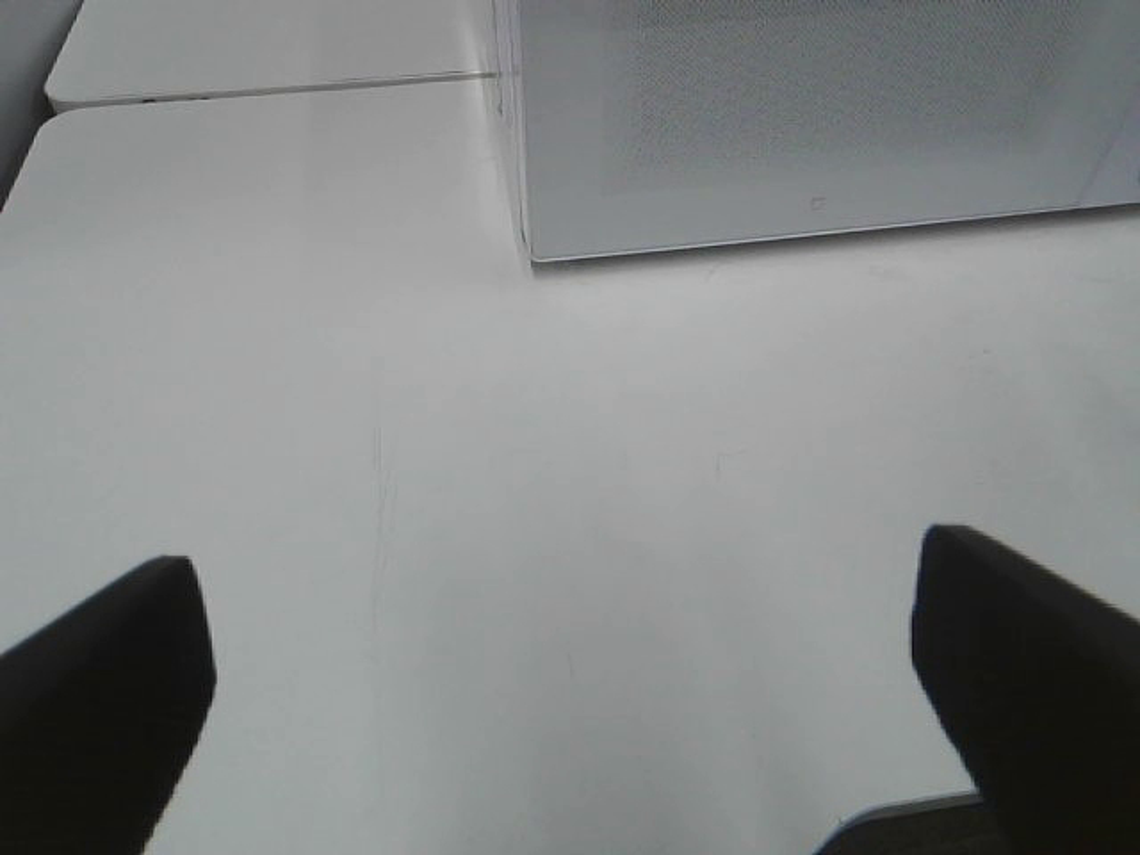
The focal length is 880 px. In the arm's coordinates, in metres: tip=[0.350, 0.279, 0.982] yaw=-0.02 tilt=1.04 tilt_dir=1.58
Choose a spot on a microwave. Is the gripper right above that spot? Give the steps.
Microwave: pixel (802, 107)
Where the gripper would land: below the image
Gap right in the image: about 0.116 m
Gap up in the image: about 0.343 m
Image right, in the arm's axes = (cos(yaw), sin(yaw)) = (cos(-0.02), sin(-0.02)) = (1.000, -0.020)
Image up, in the arm's axes = (-sin(yaw), cos(yaw)) = (0.020, 1.000)
Move = gap right * image right + gap up * image up = 0.116 * (1.000, -0.020) + 0.343 * (0.020, 1.000) = (0.123, 0.341) m
New position = tip + move = (0.350, 0.279) + (0.123, 0.341) = (0.473, 0.620) m
Length of the move = sqrt(0.123^2 + 0.341^2) = 0.363 m
Lined up (within 0.02 m)? 0.363 >= 0.02, so no
